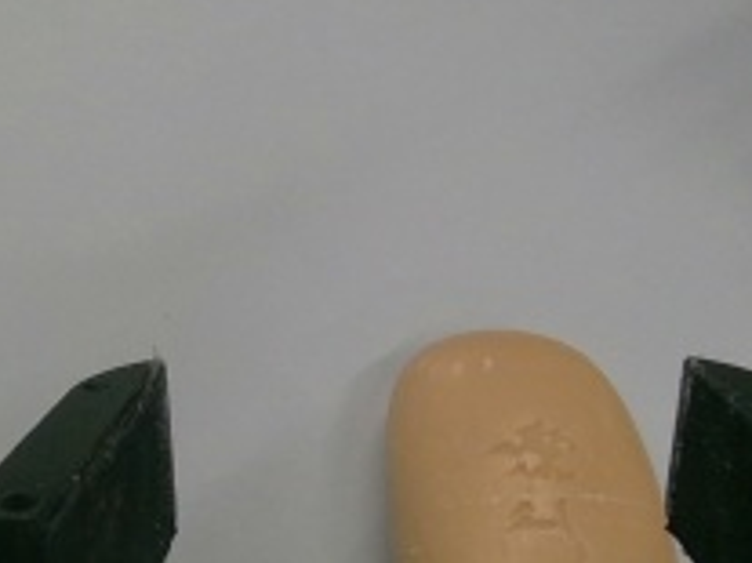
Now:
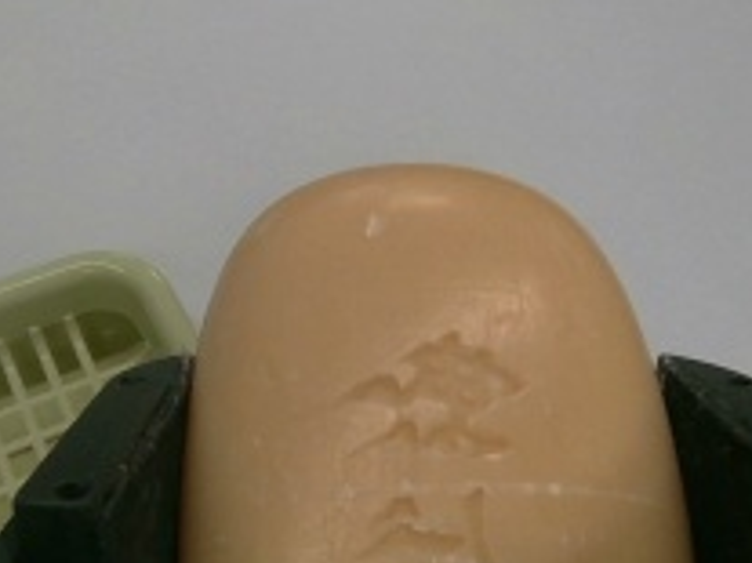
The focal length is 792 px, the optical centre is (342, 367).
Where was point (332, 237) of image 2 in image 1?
moved
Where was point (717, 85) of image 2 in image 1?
[320, 25]
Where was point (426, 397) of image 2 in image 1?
moved
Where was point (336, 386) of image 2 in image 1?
moved
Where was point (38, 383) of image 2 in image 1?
out of view
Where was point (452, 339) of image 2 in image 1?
moved
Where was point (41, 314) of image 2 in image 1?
out of view
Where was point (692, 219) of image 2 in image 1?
[271, 176]
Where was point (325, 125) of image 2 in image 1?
out of view
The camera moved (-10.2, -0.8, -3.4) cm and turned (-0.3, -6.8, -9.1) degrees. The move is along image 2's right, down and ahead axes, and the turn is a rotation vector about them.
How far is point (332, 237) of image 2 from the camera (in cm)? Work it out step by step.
In image 1: it moved, so can't triangulate
Depth ≈ 8.9 cm
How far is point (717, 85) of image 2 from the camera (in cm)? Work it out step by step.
In image 1: (320, 25)
Lens distortion: small
Corrected for the turn = (320, 25) rotated by (0.3, 6.8, 9.1) degrees = (469, 26)
Shift in x = 469 − 717 = -248 px
Pixels from centre = 469 − 342 = 127 px
Depth = (focal length × move right − pixels from centre × move ahead) / shift = (792 × (-10.2) − 127 × (-3.4)) / (-248) = (-8078.4 − (-431.8)) / (-248) = -7646.6 / (-248) = 30.8 cm
